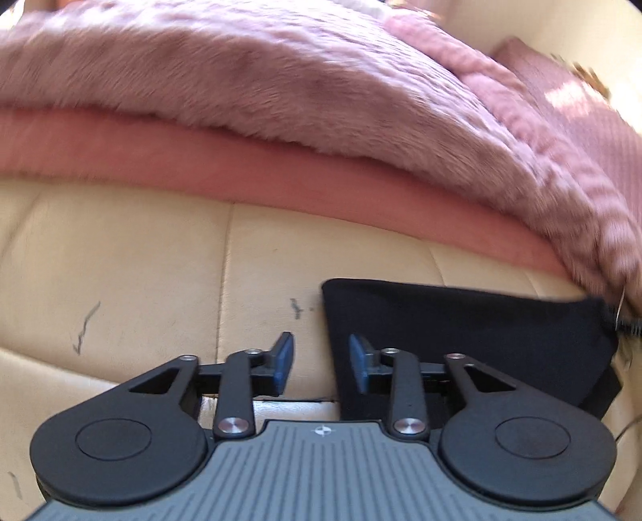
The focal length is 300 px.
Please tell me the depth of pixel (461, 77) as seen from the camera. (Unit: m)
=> 0.990 metres.
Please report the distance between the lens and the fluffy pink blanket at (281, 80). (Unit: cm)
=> 25.3 centimetres.
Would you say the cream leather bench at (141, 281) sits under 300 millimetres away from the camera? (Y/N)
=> Y.
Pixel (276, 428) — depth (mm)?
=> 59 millimetres.
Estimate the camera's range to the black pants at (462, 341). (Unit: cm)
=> 21.4 centimetres.
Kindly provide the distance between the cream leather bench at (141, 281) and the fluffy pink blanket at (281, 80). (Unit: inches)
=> 8.8 inches.
